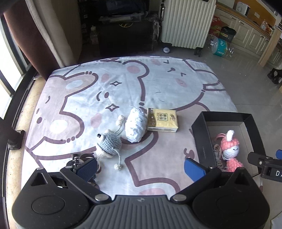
Question: How far does the grey crochet doll at (109, 143) lie from the point of view of this shot, in cm?
Answer: Approx. 25.3 cm

Question: How far does the yellow tissue pack at (163, 119) lie from the point of view of this shot, in cm?
Answer: Approx. 31.0 cm

Question: How far does the white ribbed suitcase at (187, 23) lie from the point of view of this shot, in cm?
Answer: Approx. 62.4 cm

Question: How far does the bear-print cloth at (123, 84) lie from the point of view of this shot, in cm?
Answer: Approx. 40.0 cm

Question: How far does the spot at pixel (117, 186) lie from the point of view of this shot, in cm?
Answer: Approx. 25.6 cm

Question: How far does the spot at pixel (210, 156) lie from the point of view of this shot, in cm?
Answer: Approx. 24.2 cm

Question: what depth is the spot at pixel (148, 116) at
Report lengths in cm.
Answer: Approx. 31.4 cm

Question: Which has the larger depth value, the spot at pixel (105, 36) or the spot at pixel (114, 185)?
Answer: The spot at pixel (105, 36)

